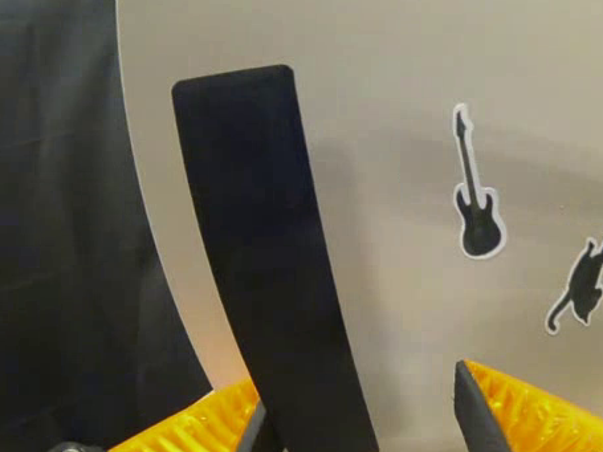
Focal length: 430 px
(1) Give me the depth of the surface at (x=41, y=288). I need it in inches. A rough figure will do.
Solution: 34 in.
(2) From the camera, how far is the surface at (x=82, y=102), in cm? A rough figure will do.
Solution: 93 cm.
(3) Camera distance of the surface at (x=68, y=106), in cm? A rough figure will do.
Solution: 91 cm.
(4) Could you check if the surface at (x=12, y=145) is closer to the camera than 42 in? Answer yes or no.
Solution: Yes.
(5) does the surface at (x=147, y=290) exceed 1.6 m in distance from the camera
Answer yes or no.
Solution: No.
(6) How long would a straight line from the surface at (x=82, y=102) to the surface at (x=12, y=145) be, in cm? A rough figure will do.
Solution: 22 cm.
